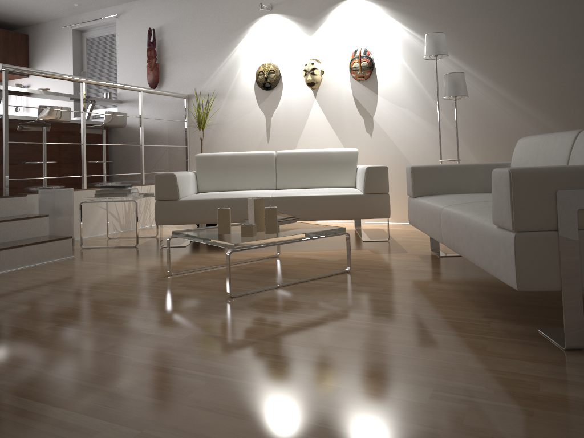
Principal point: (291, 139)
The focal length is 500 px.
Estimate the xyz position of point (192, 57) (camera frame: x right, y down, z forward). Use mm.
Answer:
(-1204, -982, 6041)

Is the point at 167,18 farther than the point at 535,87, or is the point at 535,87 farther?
the point at 167,18

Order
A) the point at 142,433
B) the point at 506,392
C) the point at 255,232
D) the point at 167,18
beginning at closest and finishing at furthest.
the point at 142,433 < the point at 506,392 < the point at 255,232 < the point at 167,18

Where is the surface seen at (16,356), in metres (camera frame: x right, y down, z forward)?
(-0.93, 0.73, 1.69)

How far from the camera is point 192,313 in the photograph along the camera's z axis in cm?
211

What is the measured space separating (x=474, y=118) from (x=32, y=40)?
6.35 m

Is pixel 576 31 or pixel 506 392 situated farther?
pixel 576 31

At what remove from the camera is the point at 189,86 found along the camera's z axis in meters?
6.05

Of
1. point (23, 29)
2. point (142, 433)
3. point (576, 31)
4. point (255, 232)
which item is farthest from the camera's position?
point (23, 29)

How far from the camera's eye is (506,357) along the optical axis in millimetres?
1533

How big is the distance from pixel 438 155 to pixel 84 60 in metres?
5.11

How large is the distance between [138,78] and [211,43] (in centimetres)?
119

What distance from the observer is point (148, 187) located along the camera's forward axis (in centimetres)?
536

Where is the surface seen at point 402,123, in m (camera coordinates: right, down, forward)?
(1.08, -0.15, 4.84)

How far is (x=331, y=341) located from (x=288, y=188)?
8.64 ft

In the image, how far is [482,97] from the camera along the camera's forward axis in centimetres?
452

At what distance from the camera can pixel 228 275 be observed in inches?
91.9

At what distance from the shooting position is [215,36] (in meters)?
5.90

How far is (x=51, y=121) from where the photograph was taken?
16.9 ft

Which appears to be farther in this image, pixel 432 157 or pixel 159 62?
pixel 159 62

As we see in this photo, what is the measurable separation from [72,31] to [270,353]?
6576 mm

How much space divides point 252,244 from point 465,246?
3.21ft

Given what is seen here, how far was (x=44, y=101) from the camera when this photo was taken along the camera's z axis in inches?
286
